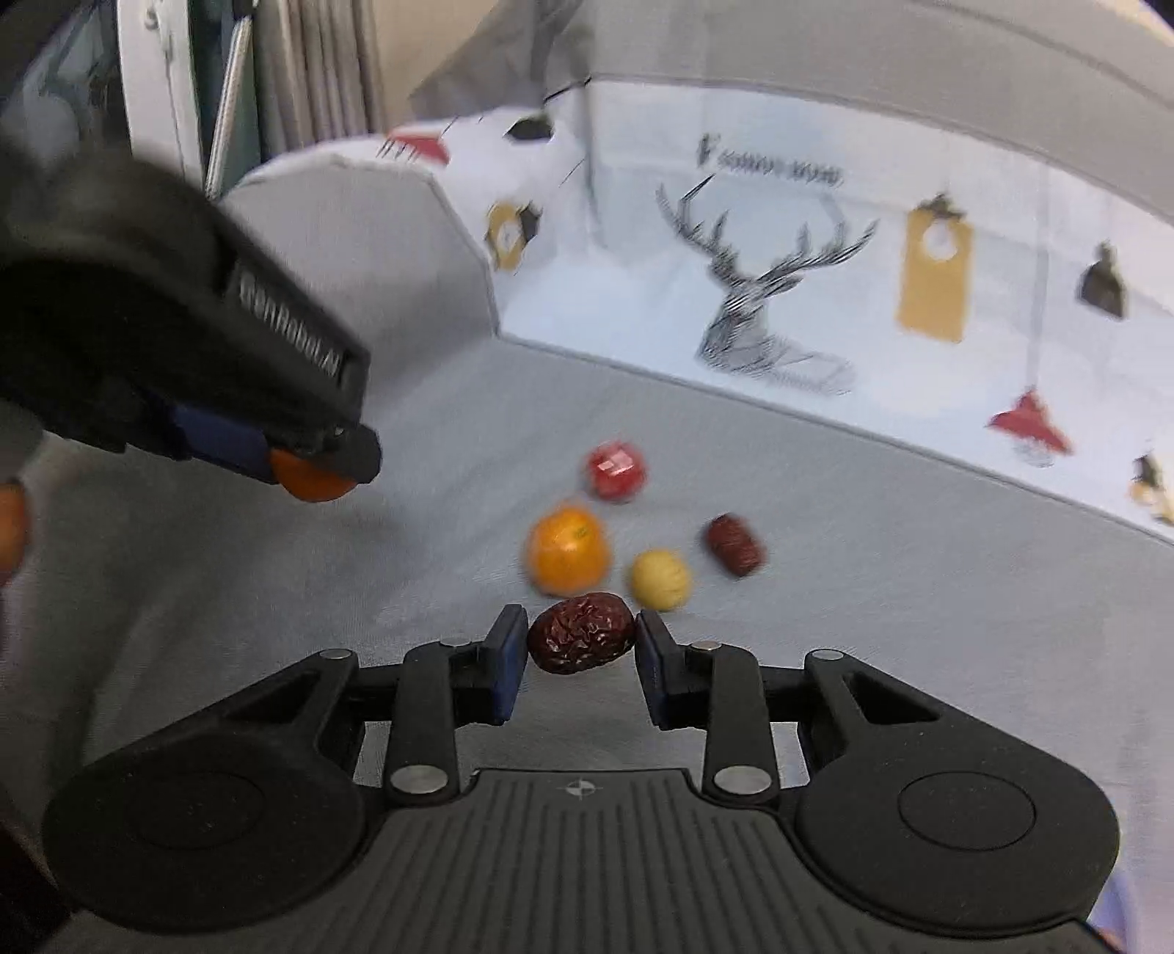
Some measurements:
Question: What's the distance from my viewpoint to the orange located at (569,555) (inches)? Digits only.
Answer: 9.1

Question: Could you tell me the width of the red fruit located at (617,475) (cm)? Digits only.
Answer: 2.9

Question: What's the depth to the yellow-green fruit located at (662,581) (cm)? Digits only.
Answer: 23.4

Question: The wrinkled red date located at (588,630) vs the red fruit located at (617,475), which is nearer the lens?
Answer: wrinkled red date

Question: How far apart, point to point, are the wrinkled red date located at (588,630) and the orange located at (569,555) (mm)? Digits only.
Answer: 93

